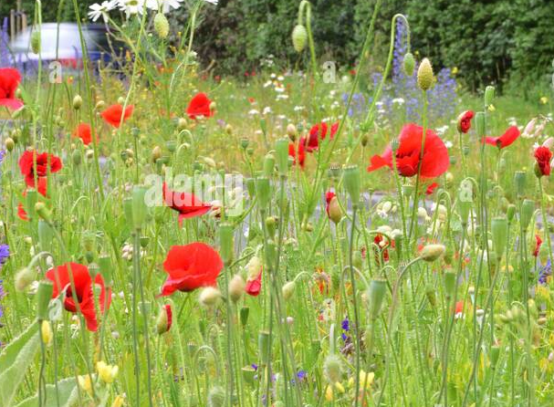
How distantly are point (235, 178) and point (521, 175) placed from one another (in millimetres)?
2493

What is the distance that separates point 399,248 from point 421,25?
1524 centimetres

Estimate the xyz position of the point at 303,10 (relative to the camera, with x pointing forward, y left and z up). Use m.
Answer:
(2.25, -0.05, 0.37)

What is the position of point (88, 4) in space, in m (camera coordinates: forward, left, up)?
(23.93, 3.92, 4.14)

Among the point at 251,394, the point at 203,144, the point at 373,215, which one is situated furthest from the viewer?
the point at 203,144

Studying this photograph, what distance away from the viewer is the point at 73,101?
115 inches

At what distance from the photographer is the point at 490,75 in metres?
16.7

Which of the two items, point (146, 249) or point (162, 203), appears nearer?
point (162, 203)

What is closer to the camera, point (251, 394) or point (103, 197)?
point (251, 394)

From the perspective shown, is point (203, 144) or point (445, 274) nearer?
point (445, 274)

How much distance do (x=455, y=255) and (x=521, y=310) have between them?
0.87 metres

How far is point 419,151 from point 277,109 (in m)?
8.17

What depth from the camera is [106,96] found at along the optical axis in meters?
7.74

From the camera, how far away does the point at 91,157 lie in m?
3.15

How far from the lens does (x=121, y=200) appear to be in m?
3.05

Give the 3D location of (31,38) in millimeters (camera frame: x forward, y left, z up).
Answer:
(2481, 530, 356)

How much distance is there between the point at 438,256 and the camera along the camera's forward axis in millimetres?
1455

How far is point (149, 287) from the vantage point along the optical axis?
237 cm

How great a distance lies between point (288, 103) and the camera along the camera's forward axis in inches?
380

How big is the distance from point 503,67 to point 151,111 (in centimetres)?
1179

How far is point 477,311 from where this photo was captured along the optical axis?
8.49 ft

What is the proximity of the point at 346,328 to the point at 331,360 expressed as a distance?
978 mm

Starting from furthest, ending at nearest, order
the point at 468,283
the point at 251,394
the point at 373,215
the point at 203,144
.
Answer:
the point at 203,144 > the point at 373,215 > the point at 468,283 > the point at 251,394
